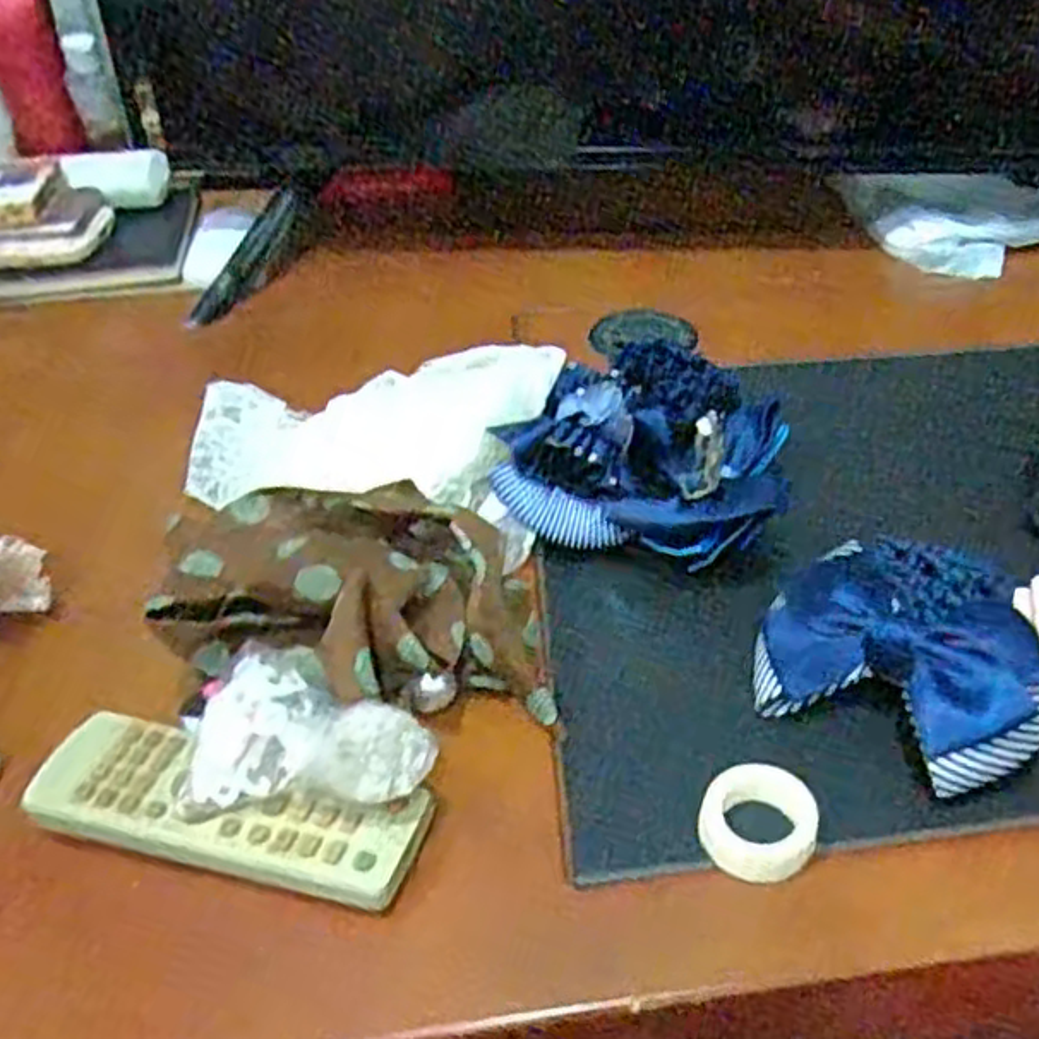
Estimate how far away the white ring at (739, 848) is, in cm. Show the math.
Edge pixels: (696, 823), (819, 823)
Actual size: about 3.9 cm
Apparent size = 819 - 696 = 123 px
Focal length: about 1020 px
Depth = focal length * actual size / apparent size = 1020 * 3.9 / 123 = 32.3 cm
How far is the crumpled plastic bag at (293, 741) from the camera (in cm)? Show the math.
Edge pixels: (188, 761), (439, 748)
Actual size: about 7.7 cm
Apparent size = sqrt((439 - 188)^2 + (761 - 748)^2) = 251 px
Depth = focal length * actual size / apparent size = 1020 * 7.7 / 251 = 31.3 cm
